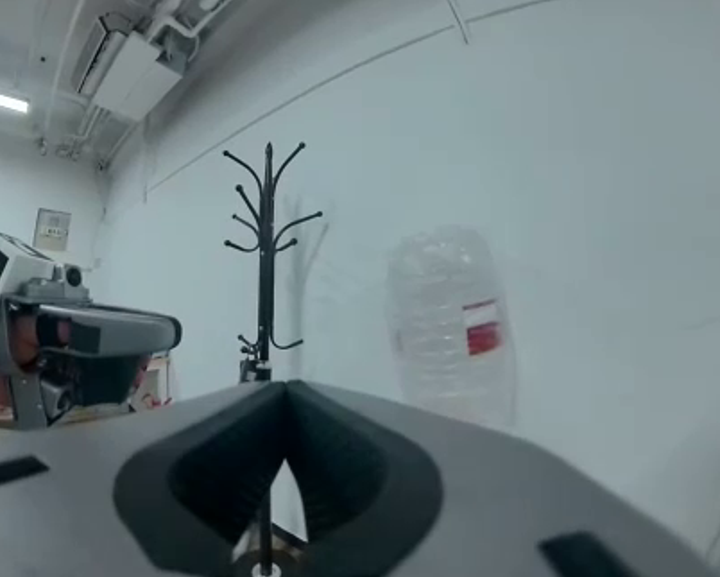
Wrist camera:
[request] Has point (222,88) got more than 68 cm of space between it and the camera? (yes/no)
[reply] Yes
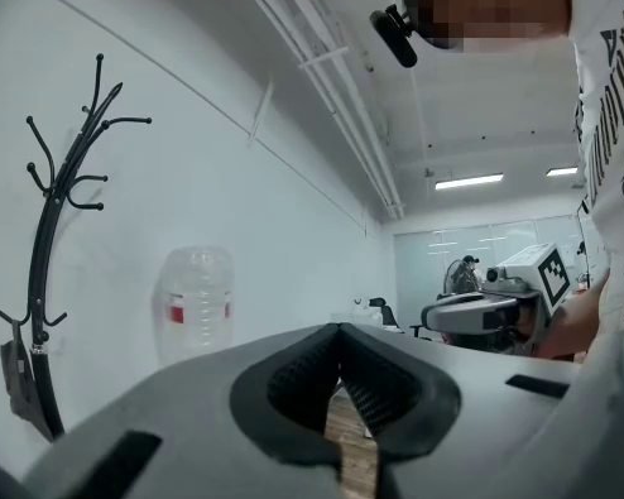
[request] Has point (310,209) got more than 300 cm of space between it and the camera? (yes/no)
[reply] No
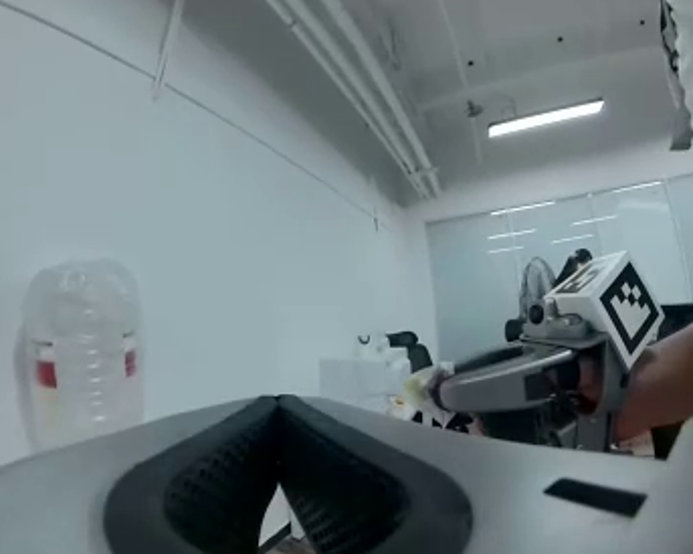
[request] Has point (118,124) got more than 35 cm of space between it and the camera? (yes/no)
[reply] Yes
